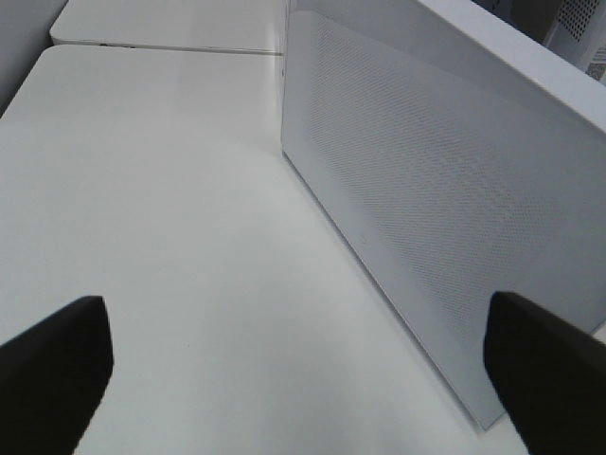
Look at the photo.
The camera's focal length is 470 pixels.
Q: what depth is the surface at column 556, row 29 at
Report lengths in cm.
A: 55.9 cm.
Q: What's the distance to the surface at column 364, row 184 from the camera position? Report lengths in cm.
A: 40.2 cm.
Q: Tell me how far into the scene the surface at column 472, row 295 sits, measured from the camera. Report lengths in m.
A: 0.317 m.
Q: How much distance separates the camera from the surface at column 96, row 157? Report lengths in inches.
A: 20.9 in.
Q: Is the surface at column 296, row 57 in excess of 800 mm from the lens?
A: No.
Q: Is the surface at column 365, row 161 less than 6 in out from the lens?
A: No.
